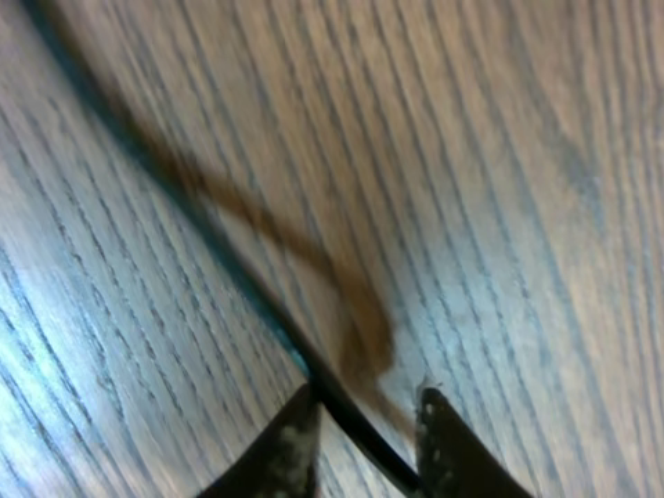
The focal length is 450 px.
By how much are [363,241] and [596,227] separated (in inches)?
2.36

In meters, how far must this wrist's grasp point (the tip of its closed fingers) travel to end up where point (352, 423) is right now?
0.02

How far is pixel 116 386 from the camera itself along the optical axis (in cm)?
10.8

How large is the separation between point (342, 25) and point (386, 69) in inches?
0.50

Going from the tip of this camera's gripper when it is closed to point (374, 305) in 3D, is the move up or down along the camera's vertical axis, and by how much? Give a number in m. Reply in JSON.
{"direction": "up", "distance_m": 0.020}

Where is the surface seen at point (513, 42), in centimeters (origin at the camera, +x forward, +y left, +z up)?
(9.6, -4.1, 4.6)

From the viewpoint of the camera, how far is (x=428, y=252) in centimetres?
10.6

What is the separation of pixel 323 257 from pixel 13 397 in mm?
76

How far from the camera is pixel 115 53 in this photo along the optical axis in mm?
92

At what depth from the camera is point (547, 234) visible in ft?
0.35

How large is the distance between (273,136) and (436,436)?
0.221 ft

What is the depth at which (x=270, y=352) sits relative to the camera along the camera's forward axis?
10.9cm

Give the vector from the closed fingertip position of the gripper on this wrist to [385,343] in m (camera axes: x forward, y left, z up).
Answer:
(0.016, -0.005, 0.010)

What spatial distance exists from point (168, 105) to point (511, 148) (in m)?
0.08

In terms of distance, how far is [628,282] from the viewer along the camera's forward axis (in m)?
0.11

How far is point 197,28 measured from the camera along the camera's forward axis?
0.303ft

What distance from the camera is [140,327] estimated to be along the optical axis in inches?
4.15

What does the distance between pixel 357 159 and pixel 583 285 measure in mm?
67

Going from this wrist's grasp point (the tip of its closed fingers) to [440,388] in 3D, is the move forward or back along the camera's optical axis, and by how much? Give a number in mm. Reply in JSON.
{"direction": "forward", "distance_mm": 20}

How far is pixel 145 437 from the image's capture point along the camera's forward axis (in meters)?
0.11

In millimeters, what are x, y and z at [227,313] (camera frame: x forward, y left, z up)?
(106, 24, -15)

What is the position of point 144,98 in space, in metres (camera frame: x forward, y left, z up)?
(0.095, 0.038, 0.030)

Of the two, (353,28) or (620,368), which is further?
(620,368)

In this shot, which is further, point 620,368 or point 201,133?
point 620,368
